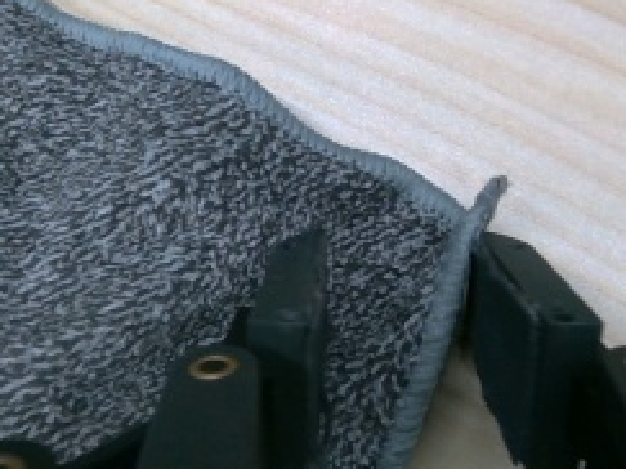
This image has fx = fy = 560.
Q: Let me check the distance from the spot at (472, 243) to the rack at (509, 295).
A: No rack in this image
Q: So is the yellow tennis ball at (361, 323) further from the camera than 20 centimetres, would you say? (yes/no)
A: Not in this picture
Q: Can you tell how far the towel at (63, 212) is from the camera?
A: 10.4 centimetres
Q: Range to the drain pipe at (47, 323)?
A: Drain pipe not visible
